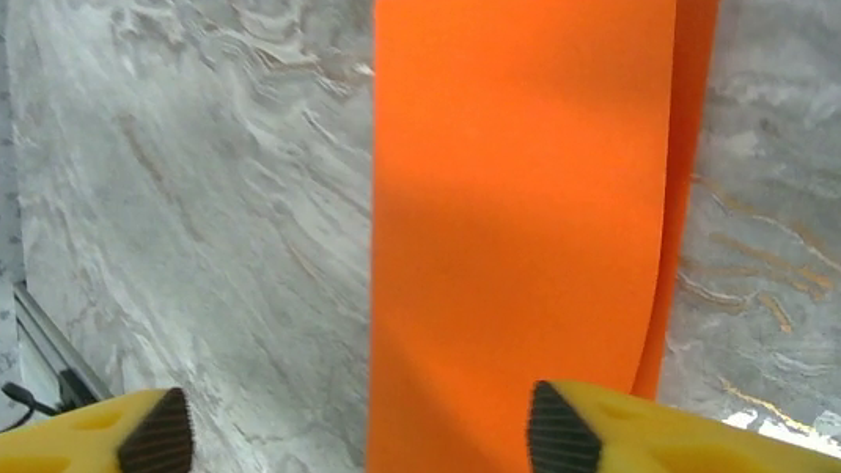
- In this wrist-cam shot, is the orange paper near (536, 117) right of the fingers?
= yes
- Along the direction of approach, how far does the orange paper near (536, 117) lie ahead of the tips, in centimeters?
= 7.5
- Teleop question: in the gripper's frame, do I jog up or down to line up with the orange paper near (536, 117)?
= up
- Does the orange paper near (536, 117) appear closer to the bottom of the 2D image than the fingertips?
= no
